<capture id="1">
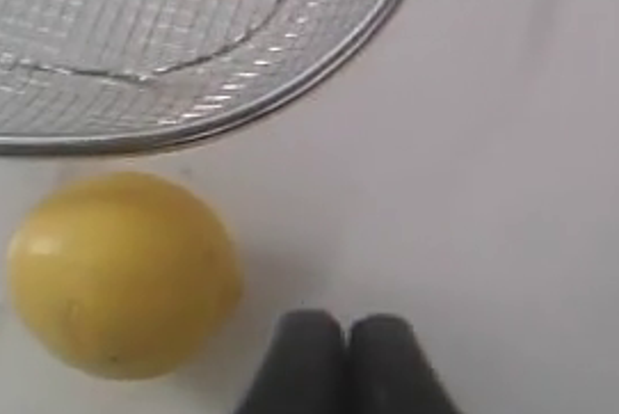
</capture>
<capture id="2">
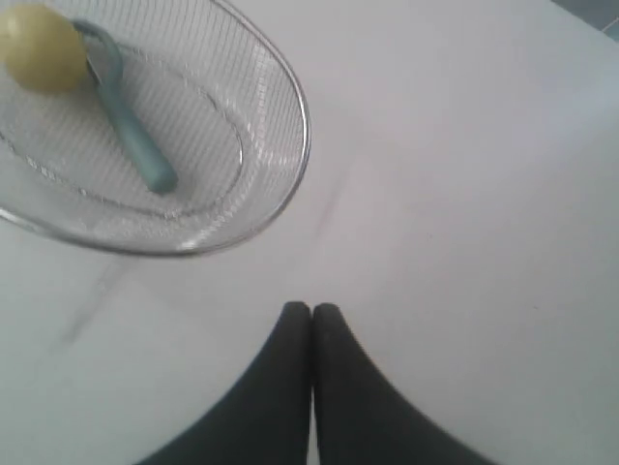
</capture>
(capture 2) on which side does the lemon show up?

Left

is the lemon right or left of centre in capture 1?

Left

